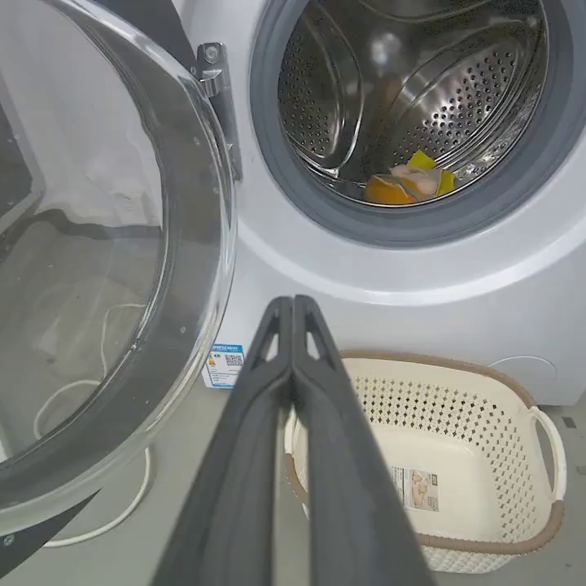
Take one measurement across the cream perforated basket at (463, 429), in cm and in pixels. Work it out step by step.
Physical size ≈ 25.1 cm
Edge pixels: (434, 359), (517, 555)
Apparent size = √((517 - 434)² + (555 - 359)²) = 213 px
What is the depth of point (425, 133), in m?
0.76
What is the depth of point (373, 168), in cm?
83.6
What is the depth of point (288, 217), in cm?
50.3
